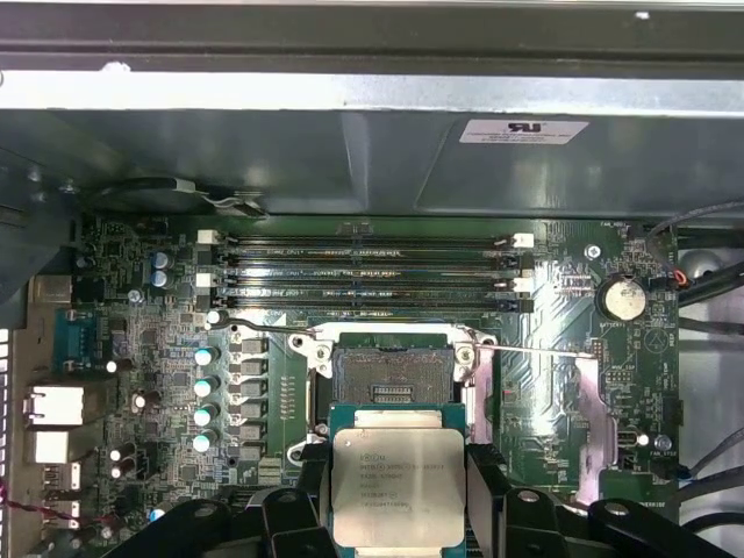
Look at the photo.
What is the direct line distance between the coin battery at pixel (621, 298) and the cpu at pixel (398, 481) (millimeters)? 151
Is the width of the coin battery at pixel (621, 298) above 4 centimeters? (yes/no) No.
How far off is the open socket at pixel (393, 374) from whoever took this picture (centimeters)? 22.7
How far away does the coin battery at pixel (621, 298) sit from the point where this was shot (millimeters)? 225
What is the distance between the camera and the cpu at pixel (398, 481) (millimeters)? 144
